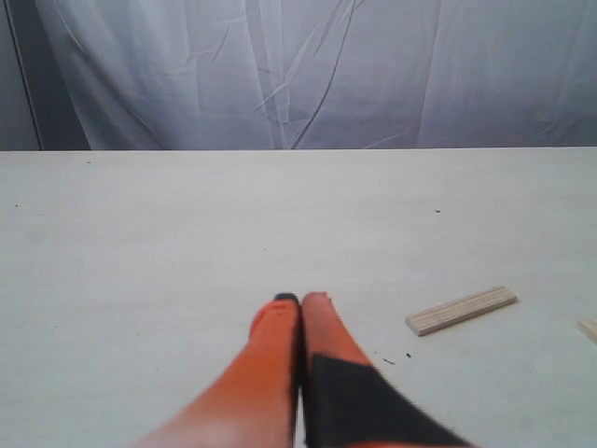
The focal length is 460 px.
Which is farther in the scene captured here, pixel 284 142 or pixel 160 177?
pixel 284 142

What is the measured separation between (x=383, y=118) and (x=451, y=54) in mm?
148

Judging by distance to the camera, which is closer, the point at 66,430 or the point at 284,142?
the point at 66,430

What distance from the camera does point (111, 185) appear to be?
0.575 metres

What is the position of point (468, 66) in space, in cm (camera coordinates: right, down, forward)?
(29.1, -23.1, 78.4)

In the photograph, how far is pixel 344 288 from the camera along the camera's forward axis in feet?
1.389

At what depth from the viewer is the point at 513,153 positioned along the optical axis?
2.386 ft

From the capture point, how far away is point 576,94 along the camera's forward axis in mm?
819

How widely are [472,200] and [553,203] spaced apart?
104 millimetres

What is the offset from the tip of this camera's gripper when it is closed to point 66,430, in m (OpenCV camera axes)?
(-0.147, 0.112, 0.173)

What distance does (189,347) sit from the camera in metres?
0.355

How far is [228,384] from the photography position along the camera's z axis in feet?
0.247

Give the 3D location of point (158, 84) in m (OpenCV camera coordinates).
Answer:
(-0.240, -0.205, 0.797)

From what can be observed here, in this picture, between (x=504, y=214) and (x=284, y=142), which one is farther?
(x=284, y=142)

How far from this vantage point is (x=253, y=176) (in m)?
0.614

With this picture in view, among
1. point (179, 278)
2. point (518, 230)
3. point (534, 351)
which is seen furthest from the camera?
point (518, 230)

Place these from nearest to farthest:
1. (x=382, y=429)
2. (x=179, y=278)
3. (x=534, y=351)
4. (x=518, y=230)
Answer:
(x=382, y=429)
(x=534, y=351)
(x=179, y=278)
(x=518, y=230)

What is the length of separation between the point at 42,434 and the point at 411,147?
2.366ft

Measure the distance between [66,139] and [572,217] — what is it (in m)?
0.914

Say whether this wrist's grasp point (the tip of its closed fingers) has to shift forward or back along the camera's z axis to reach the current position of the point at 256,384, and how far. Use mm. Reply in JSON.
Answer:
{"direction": "back", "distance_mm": 44}

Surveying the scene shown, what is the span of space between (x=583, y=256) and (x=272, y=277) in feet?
1.078

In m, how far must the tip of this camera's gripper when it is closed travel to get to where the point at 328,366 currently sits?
0.038

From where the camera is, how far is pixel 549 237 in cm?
51.6

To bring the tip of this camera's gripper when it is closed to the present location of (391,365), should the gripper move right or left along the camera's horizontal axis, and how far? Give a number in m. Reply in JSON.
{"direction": "right", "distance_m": 0.069}

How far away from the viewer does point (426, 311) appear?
0.395m

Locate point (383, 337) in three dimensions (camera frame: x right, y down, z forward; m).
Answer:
(0.070, 0.108, 0.372)

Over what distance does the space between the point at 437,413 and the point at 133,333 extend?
0.233 m
